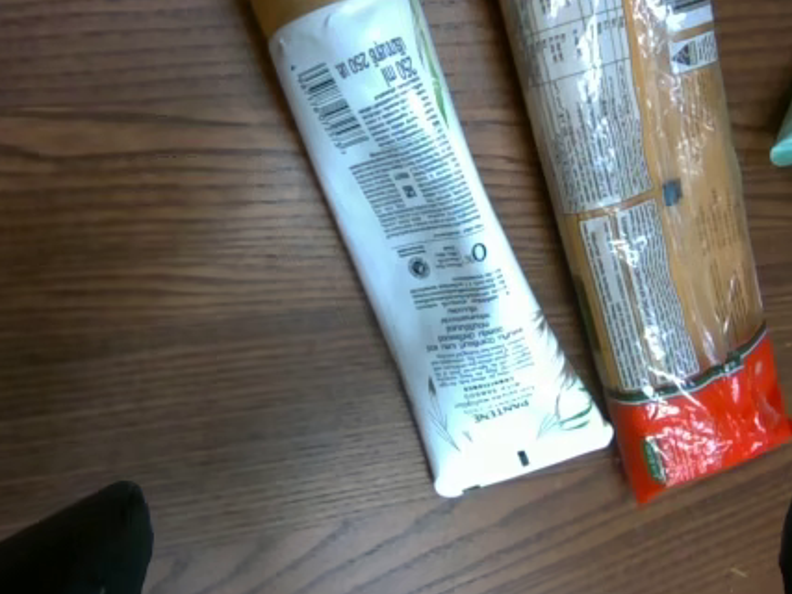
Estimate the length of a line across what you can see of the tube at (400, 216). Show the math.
Actual span ≈ 5.2 cm
Endpoints: (344, 238), (481, 186)
Apparent span = √((481 - 344)² + (238 - 186)²) = 147 px
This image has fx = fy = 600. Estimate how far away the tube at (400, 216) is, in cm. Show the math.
Depth = focal length × actual span / apparent span = 600 × 5.2 / 147 = 21.2 cm
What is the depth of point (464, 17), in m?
0.23
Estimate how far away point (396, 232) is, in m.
0.20
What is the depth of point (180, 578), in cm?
23.3
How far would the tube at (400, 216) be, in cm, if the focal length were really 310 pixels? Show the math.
Depth = focal length × actual span / apparent span = 310 × 5.2 / 147 = 11.0 cm
